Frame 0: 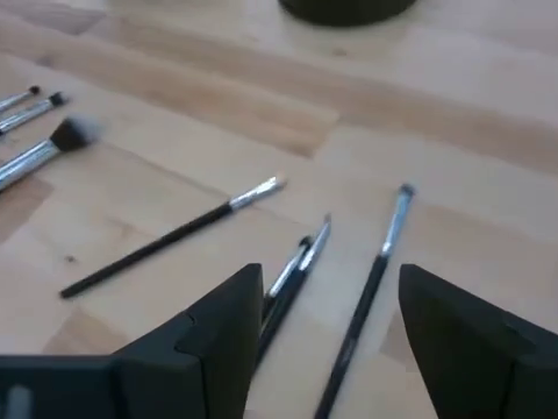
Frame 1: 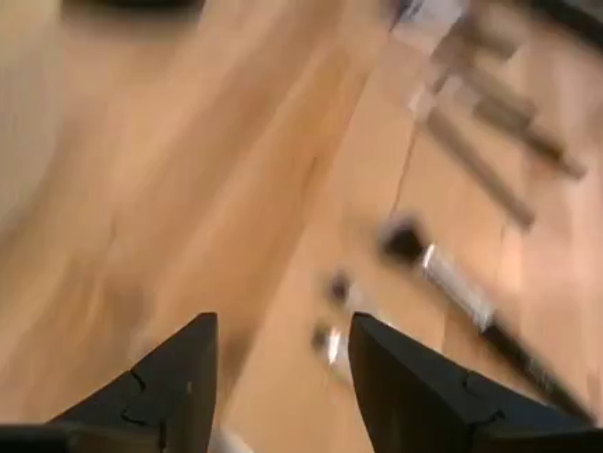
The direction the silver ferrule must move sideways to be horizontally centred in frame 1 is left.
